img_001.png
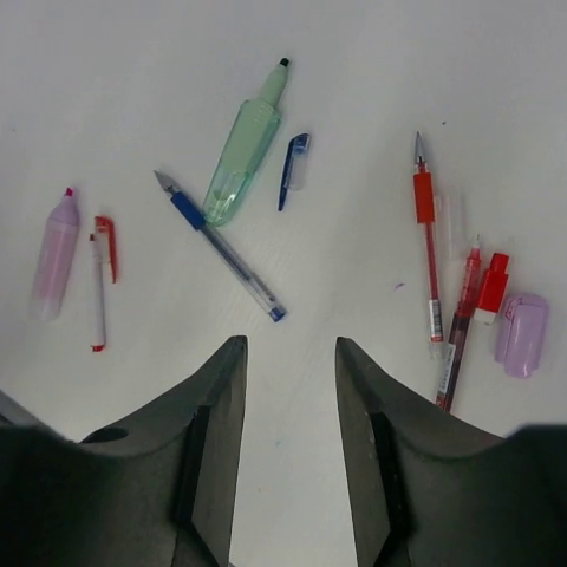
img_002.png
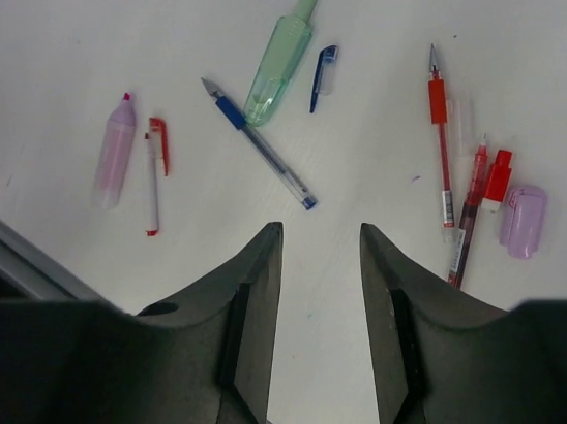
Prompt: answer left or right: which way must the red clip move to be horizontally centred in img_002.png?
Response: Right.

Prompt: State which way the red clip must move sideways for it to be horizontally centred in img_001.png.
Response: Right.

